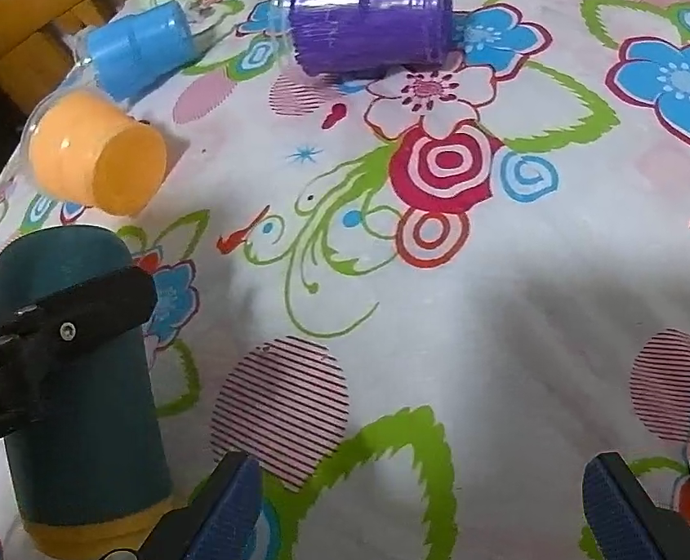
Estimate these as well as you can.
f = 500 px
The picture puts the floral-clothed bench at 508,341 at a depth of 16 cm.
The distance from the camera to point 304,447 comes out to 17 cm.
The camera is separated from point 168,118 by 32 cm.
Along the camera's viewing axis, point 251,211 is 24 cm out.
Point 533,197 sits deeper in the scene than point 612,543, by 10 cm.
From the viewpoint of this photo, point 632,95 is 19 cm away.
